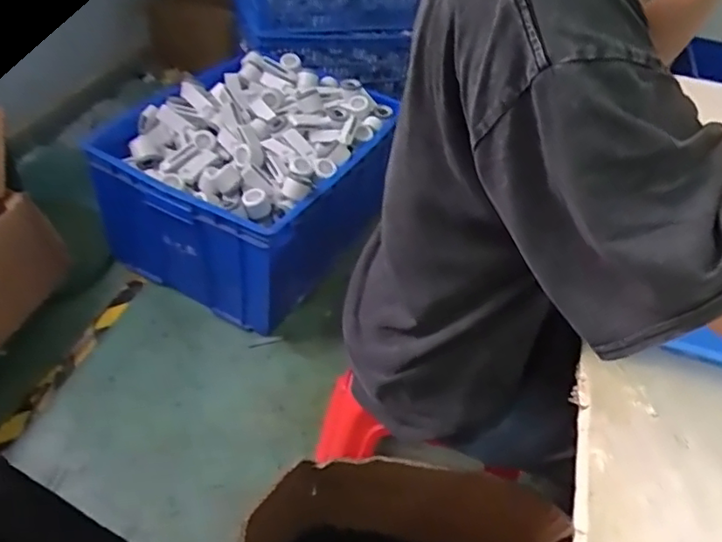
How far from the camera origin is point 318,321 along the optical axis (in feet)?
5.284

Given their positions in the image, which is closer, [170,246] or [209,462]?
[209,462]

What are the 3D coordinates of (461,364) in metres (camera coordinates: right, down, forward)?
(0.112, 0.104, 0.663)

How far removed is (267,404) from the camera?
1357mm

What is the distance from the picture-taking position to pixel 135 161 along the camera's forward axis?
1.406 metres

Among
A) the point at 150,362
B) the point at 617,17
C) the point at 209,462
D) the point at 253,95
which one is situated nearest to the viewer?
the point at 617,17

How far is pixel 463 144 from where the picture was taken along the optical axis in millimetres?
483

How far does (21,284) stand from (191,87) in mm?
643

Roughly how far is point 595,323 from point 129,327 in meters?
1.320

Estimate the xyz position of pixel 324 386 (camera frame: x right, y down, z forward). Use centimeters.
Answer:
(-8.5, 27.0, 138.6)

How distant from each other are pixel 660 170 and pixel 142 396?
1262 millimetres

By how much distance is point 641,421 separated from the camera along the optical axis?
56.5 cm

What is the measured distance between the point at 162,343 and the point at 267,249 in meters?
0.412

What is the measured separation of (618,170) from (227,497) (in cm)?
109.6

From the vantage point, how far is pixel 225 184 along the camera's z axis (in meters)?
1.398

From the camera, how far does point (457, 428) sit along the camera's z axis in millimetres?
726

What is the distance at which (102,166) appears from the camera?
138.0 cm

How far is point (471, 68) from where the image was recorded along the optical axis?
0.445 meters

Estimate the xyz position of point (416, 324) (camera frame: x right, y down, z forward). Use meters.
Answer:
(0.064, 0.062, 0.690)

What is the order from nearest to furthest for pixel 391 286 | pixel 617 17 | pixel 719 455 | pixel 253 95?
pixel 617 17, pixel 719 455, pixel 391 286, pixel 253 95

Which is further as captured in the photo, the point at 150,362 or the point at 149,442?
the point at 150,362

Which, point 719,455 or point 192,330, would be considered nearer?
point 719,455

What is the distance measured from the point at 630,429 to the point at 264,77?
1.472 meters
